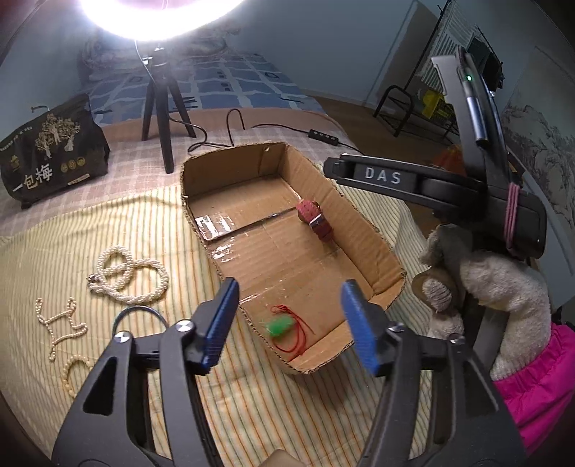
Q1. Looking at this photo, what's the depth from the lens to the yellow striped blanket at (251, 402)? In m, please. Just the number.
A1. 0.165

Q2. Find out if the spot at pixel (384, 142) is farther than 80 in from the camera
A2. no

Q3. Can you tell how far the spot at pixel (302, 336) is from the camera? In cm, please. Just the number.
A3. 21.4

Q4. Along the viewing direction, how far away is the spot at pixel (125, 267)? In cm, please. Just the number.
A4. 20.6

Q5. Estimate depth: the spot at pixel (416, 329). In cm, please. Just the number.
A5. 24.9

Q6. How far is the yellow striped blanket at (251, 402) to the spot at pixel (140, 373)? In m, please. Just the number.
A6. 0.160

